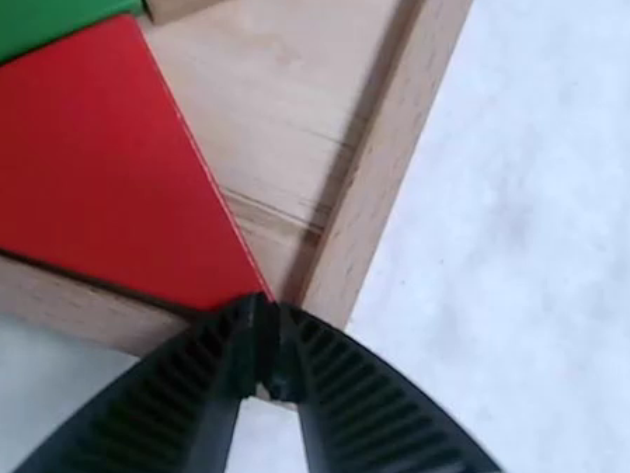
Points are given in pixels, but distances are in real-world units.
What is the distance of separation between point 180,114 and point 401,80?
0.154 feet

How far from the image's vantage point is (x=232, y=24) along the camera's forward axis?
0.431 ft

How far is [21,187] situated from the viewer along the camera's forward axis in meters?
0.120

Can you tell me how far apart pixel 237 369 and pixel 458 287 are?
5.7 centimetres

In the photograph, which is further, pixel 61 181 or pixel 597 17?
pixel 597 17

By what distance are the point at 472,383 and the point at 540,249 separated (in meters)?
0.035

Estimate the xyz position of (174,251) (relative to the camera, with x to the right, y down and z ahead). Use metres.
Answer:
(-0.028, 0.003, 0.126)

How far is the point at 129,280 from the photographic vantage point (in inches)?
4.91

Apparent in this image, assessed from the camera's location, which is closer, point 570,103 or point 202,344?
point 202,344

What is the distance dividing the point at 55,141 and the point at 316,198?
5.3 centimetres

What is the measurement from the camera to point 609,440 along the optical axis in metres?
0.150

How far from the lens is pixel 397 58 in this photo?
136mm

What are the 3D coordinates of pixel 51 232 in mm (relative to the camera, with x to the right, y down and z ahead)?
(-51, -1, 121)

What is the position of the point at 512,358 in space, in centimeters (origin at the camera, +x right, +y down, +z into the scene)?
(4.6, 2.8, 14.8)

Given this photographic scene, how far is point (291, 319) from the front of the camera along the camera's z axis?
12.1 centimetres

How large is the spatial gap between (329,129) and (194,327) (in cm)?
5.1

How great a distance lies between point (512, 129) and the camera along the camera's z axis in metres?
0.146

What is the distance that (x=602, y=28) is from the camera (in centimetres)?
15.1

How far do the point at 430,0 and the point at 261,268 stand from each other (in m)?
0.067

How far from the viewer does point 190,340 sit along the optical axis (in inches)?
4.40
